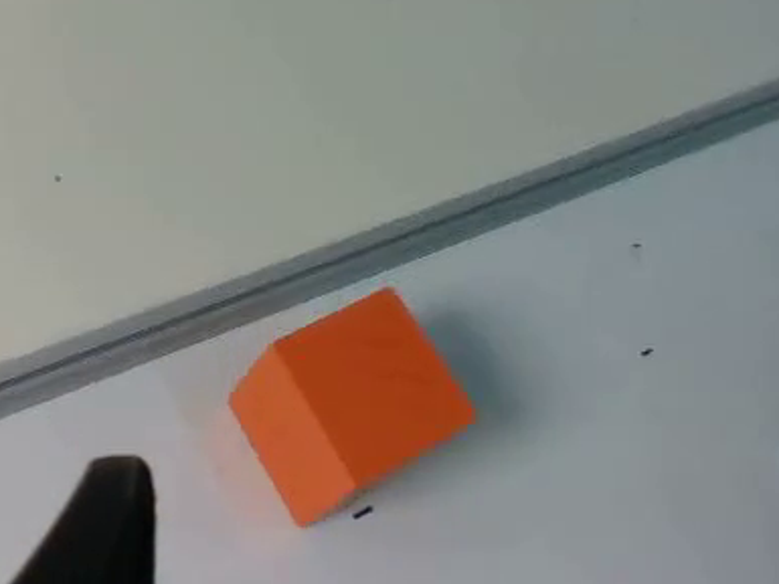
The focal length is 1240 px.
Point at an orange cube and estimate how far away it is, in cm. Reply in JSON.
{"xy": [349, 405], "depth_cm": 37.7}
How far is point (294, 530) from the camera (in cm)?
40.6
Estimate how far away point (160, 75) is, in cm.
49.9
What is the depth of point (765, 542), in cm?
45.0
